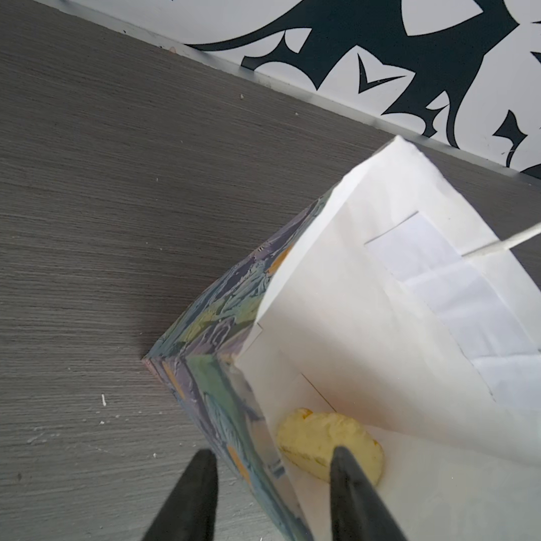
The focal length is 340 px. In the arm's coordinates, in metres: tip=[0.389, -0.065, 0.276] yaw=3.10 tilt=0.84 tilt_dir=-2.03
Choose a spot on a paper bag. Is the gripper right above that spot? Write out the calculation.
Paper bag: pixel (523, 508)
Where the gripper would land: (153, 411)
Error right in the picture ≈ 0.179 m
Error up in the picture ≈ -0.043 m
Picture right, in the arm's axes = (cos(yaw), sin(yaw)) = (cos(3.10), sin(3.10)) = (-0.999, 0.042)
Picture up, in the arm's axes = (-sin(yaw), cos(yaw)) = (-0.042, -0.999)
Move = error right × picture right + error up × picture up = 0.179 × (-0.999, 0.042) + (-0.043) × (-0.042, -0.999) = (-0.177, 0.050) m
New position = tip + move = (0.389, -0.065) + (-0.177, 0.050) = (0.212, -0.015) m
Distance to move = √((-0.177)² + 0.050²) = 0.184 m
Lined up (within 0.02 m)? 0.184 ≥ 0.02, so no
